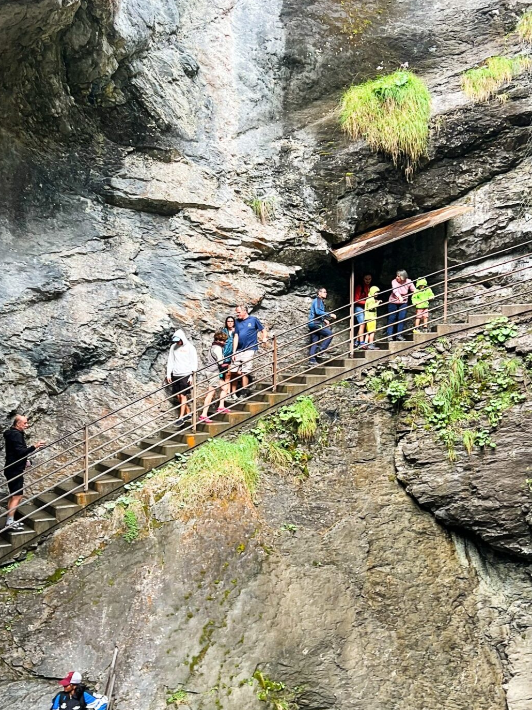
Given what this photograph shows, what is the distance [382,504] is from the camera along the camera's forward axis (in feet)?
35.2

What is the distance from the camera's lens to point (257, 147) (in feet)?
51.7

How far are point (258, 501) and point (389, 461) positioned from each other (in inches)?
87.3

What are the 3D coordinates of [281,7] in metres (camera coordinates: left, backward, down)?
(-0.34, -17.03, -8.03)

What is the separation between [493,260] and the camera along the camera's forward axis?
1516cm

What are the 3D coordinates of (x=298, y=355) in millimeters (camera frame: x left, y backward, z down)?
(-655, -14725, 7)

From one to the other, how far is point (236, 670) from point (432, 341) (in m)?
6.29

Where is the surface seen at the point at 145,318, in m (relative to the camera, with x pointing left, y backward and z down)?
(2.29, -13.57, -0.69)

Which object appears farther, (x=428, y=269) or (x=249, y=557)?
(x=428, y=269)

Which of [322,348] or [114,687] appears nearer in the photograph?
[114,687]

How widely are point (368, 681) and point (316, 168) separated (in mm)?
10326

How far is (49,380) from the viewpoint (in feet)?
40.8

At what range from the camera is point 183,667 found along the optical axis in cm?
862

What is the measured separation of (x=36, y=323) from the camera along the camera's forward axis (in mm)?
12628

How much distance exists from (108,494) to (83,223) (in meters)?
5.69

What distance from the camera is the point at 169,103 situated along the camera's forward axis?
14974 millimetres

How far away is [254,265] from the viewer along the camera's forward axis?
1485 cm

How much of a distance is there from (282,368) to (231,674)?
216 inches

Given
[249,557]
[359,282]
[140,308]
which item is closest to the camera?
[249,557]

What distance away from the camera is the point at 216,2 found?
1664 centimetres

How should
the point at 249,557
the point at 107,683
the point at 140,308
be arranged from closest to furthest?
1. the point at 107,683
2. the point at 249,557
3. the point at 140,308

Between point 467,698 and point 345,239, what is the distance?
9.16 metres

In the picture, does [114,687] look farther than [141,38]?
No
